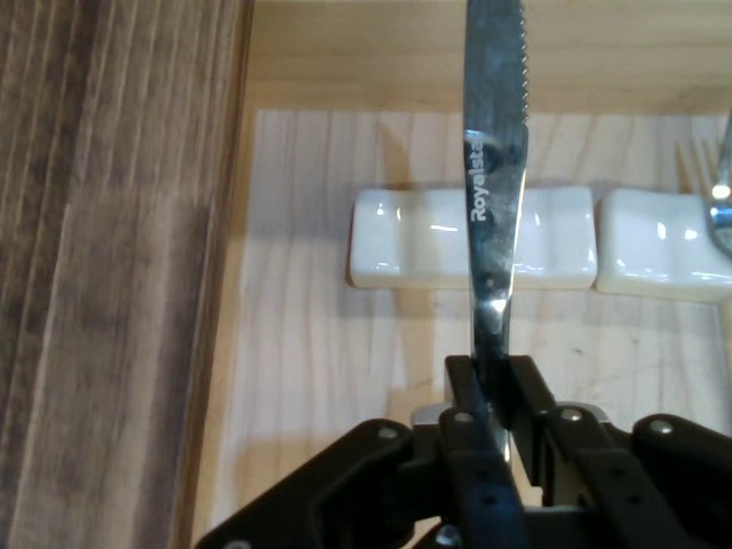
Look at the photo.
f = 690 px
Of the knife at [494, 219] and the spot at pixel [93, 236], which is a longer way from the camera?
the spot at pixel [93, 236]
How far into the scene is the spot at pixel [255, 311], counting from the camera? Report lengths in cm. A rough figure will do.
approximately 32 centimeters
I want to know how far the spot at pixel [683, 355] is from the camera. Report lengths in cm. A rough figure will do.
approximately 30 centimeters
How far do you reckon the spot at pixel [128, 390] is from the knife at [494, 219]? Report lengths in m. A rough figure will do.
approximately 0.12 meters
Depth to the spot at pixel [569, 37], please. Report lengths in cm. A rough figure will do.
approximately 27 centimeters
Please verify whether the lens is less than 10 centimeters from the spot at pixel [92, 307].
no
